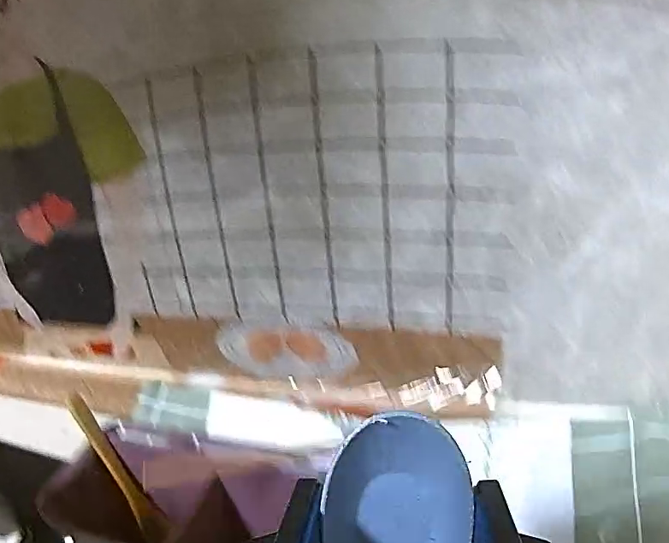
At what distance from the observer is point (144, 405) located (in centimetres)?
43.3

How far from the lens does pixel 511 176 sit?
0.30 m

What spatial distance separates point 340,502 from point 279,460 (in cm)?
18.6

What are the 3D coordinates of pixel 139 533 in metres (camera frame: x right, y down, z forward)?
(-0.144, 0.178, 0.321)

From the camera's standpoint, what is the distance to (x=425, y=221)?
0.33m

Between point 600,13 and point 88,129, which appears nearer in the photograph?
point 600,13

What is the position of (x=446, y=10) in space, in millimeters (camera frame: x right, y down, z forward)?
(58, -150, 268)

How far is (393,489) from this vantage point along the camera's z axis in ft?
0.35

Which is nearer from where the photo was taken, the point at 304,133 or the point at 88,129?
the point at 304,133

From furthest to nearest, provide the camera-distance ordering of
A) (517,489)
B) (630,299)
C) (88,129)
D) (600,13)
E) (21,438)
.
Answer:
1. (21,438)
2. (88,129)
3. (517,489)
4. (630,299)
5. (600,13)

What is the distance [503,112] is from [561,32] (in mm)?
60

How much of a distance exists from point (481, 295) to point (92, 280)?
330 mm

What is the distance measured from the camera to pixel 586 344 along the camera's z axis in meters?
0.33

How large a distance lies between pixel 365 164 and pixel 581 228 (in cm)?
13.9

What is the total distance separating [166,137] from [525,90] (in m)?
0.24

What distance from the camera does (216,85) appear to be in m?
0.33

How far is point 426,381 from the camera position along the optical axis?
37.8cm

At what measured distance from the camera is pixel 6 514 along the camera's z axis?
336 millimetres

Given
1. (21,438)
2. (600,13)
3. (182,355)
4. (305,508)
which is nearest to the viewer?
(305,508)

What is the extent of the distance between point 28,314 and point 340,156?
1.257ft

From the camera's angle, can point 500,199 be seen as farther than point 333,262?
No

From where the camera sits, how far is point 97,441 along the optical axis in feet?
1.00

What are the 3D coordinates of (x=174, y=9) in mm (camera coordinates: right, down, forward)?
(-110, -178, 312)
